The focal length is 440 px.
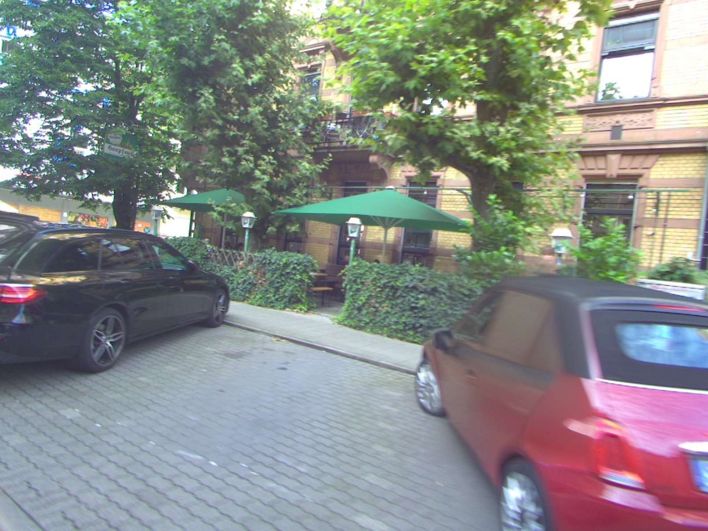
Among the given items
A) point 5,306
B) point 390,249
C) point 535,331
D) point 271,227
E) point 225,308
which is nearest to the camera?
point 535,331

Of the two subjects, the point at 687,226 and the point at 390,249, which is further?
the point at 390,249

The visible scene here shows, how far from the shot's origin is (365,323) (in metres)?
8.31

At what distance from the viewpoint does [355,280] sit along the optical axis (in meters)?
8.79

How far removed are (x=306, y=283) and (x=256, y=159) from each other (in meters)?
3.28

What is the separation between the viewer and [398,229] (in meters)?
12.8

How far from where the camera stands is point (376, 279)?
27.9ft

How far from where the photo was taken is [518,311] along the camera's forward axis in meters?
2.83

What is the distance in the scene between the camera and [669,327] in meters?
2.20

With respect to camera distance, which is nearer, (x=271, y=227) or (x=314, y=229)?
(x=271, y=227)

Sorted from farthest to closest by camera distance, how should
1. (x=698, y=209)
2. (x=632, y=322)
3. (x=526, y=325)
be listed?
(x=698, y=209) → (x=526, y=325) → (x=632, y=322)

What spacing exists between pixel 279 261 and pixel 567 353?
8.22 m

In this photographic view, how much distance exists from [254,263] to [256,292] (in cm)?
76

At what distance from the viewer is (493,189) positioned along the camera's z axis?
8347mm

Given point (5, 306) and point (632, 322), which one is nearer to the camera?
point (632, 322)

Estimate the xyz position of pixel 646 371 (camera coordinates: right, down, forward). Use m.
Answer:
(1.36, 0.47, 1.97)

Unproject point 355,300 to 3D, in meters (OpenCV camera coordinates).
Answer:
(0.04, 0.67, 8.70)

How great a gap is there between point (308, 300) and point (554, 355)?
7918 millimetres

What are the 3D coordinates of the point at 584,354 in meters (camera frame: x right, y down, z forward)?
(1.17, 0.43, 2.16)

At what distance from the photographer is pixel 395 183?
13.0 metres

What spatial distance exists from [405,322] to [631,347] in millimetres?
5748

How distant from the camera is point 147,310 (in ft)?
24.7

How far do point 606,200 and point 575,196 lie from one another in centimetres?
160
